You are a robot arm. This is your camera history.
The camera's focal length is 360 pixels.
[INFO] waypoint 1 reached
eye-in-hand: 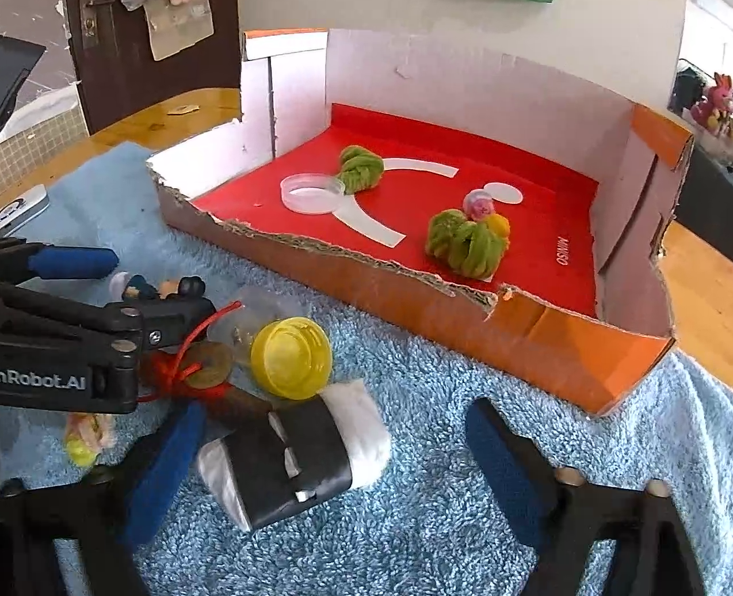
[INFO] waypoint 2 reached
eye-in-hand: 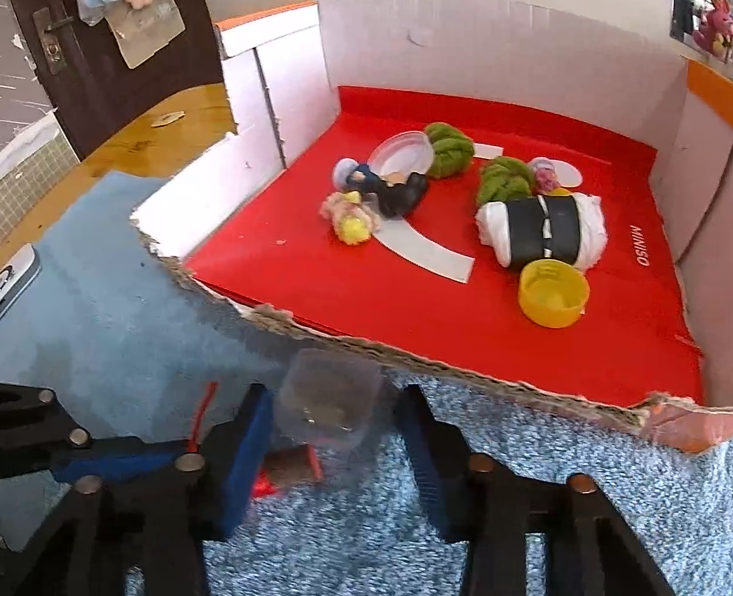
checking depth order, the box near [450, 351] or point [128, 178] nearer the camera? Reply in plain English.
the box near [450, 351]

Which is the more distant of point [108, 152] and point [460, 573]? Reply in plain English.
It's point [108, 152].

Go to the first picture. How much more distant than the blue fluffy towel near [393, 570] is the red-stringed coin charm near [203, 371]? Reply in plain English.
That's about 1.3 inches.

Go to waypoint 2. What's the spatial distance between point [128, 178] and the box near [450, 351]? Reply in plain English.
Estimated: 13.0 inches.

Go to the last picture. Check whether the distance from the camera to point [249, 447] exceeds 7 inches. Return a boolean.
false

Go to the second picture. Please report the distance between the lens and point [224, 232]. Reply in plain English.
I'd estimate 7.4 inches.

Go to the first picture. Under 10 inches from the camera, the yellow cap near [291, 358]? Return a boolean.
true

